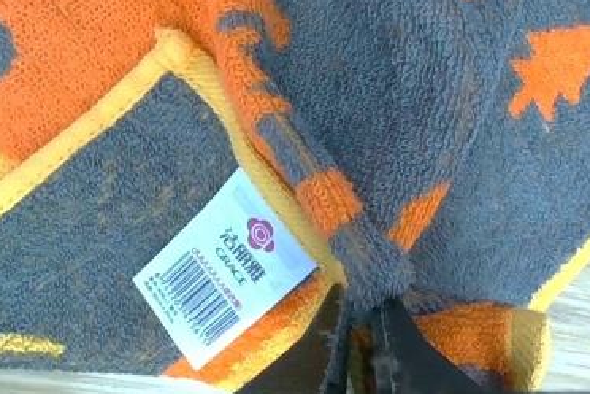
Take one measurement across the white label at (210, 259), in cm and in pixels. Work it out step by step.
True size ≈ 3.2 cm
Edge pixels: (184, 228), (260, 318)
Size in pixels = √((260 − 184)² + (318 − 228)²) = 118 px
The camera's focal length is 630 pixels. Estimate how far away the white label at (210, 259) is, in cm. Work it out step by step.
Distance = focal length × true size ÷ size in pixels = 630 × 3.2 ÷ 118 = 17.1 cm
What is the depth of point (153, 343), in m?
0.176
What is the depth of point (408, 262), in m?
0.144
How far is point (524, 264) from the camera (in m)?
0.199
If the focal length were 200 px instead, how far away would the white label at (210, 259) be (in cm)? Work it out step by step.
Distance = focal length × true size ÷ size in pixels = 200 × 3.2 ÷ 118 = 5.4 cm
